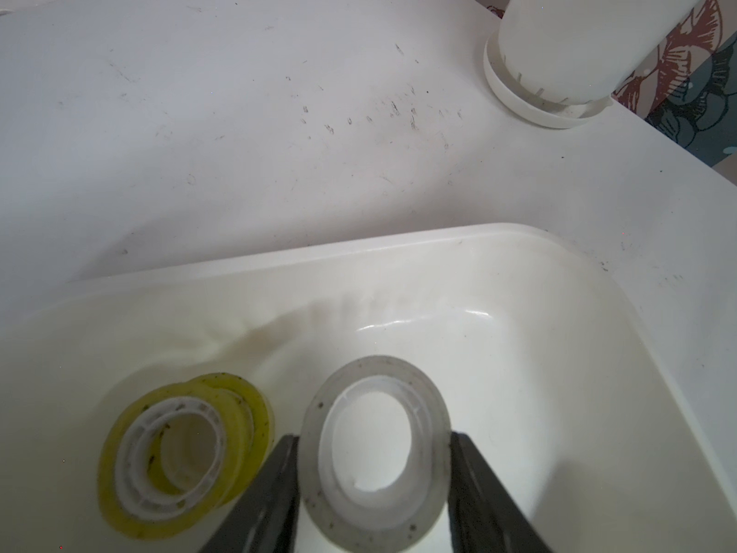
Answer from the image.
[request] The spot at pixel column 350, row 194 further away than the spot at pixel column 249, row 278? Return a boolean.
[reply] true
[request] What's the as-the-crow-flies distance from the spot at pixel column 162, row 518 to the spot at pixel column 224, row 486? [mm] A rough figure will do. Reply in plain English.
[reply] Roughly 19 mm in a straight line.
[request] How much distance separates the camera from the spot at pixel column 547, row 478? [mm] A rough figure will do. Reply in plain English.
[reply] 157 mm from the camera.
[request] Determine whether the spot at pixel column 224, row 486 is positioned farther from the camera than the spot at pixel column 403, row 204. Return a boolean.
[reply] false
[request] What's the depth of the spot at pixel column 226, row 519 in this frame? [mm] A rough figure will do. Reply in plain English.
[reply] About 66 mm.
